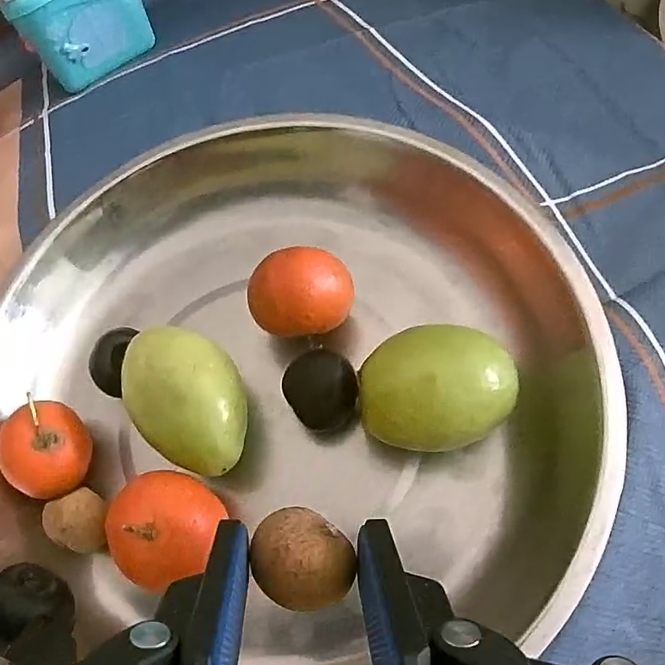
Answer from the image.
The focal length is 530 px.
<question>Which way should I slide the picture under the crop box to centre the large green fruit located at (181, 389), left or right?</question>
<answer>right</answer>
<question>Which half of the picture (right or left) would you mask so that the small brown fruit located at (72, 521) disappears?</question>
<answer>left</answer>
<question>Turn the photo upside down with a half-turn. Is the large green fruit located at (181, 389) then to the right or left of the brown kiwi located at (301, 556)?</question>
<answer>right</answer>
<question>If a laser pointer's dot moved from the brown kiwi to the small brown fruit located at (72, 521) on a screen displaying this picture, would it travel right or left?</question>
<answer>left</answer>
